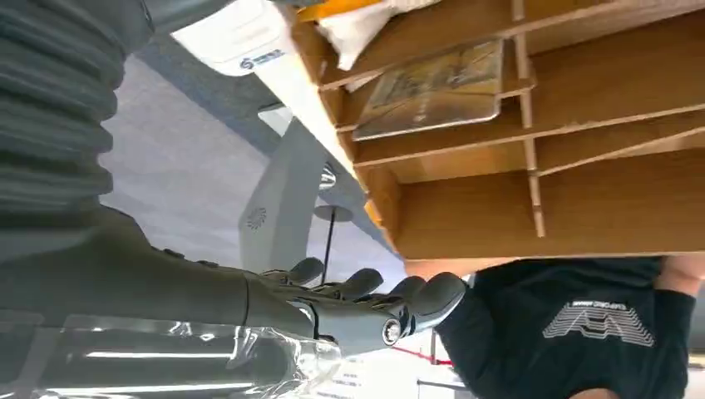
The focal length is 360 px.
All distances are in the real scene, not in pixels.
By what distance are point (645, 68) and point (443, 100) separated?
4.47 inches

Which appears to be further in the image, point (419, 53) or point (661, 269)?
point (661, 269)

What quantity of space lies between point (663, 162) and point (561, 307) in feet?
2.19

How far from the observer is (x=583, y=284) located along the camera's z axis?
2.547ft

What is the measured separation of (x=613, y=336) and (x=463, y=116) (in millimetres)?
872

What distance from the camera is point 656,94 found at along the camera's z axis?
0.530 ft

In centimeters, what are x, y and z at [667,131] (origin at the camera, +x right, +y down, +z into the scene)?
(15.4, -3.5, 17.5)

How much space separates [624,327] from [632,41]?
2.633 feet

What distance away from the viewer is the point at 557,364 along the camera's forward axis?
0.75 m

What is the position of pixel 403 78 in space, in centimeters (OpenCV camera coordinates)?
(2.3, -5.6, 16.2)

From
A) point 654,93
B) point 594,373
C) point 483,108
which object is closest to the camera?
point 483,108

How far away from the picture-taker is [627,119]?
0.16 metres

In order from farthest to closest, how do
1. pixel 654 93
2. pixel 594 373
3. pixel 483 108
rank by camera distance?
pixel 594 373, pixel 654 93, pixel 483 108

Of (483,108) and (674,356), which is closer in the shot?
(483,108)

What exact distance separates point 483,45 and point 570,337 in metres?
0.81

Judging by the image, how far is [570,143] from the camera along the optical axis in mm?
194

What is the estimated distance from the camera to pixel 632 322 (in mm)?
756

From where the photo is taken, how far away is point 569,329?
2.506 feet

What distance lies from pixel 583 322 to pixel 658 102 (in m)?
0.76

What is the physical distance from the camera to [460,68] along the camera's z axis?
14.8 centimetres

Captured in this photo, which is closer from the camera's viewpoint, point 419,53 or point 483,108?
point 483,108

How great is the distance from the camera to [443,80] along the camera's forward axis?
14.6cm

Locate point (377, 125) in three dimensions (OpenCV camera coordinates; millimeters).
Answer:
(9, -30, 140)
